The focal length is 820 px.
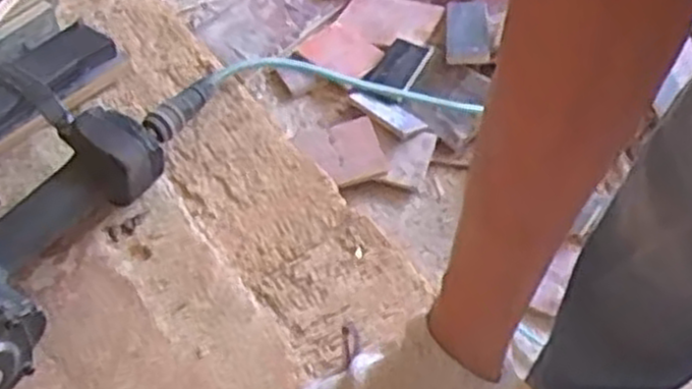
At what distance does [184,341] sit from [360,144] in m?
0.962

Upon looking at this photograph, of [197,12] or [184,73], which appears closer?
[184,73]

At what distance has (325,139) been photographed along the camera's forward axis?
5.134ft

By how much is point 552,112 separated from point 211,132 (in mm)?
399

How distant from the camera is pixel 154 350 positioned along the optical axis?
57.3 centimetres

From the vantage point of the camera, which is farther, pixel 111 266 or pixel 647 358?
pixel 647 358

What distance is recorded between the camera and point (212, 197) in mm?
664

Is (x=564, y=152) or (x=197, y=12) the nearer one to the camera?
(x=564, y=152)

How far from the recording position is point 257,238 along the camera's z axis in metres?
0.639

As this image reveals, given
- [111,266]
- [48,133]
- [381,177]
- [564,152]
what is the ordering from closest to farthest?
[564,152]
[111,266]
[48,133]
[381,177]

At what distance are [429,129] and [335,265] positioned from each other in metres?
0.943

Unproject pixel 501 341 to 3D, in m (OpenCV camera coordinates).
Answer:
(0.073, 0.069, 0.392)

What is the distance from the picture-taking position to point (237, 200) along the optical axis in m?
0.662

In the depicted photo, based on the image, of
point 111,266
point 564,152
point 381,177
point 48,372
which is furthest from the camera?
point 381,177

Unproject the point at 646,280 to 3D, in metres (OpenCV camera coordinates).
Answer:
(0.237, 0.068, 0.662)

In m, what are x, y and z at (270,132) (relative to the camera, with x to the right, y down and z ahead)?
(-0.067, -0.054, 0.715)

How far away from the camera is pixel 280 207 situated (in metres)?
0.661

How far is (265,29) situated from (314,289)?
3.978 feet

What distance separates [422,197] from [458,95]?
0.233 meters

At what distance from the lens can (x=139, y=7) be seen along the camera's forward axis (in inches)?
31.95

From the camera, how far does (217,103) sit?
721mm

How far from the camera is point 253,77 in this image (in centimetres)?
163.5

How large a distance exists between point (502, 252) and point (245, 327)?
258 millimetres
